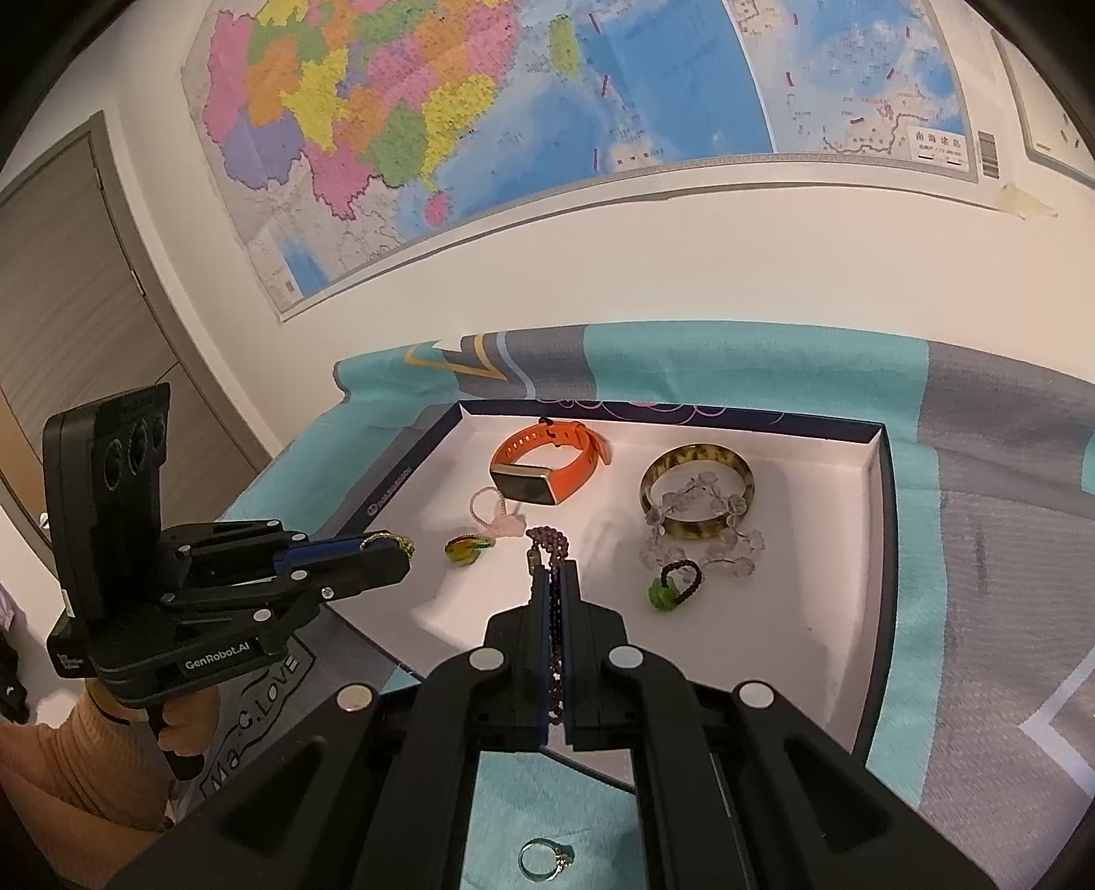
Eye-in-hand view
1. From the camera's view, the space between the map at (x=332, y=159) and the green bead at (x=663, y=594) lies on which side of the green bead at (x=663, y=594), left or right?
Left.
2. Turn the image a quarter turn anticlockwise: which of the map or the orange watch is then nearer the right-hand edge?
The orange watch.
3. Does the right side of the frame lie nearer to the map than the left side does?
No.
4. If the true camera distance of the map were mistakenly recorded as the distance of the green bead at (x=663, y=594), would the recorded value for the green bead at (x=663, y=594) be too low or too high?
Too high.
